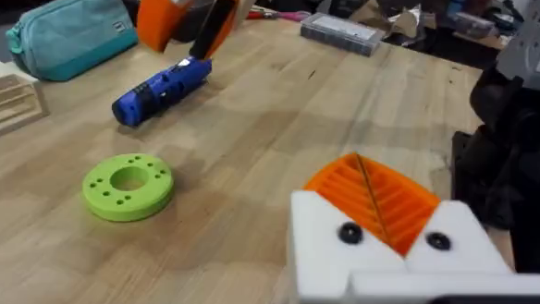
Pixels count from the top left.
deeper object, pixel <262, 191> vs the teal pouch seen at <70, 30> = The teal pouch seen at <70, 30>
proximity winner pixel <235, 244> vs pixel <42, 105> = Pixel <235, 244>
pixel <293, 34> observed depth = 85.9 cm
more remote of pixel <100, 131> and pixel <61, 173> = Pixel <100, 131>
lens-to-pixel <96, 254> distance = 30.5 cm
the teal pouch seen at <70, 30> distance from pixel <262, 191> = 40.6 cm
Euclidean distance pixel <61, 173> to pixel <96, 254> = 12.5 cm
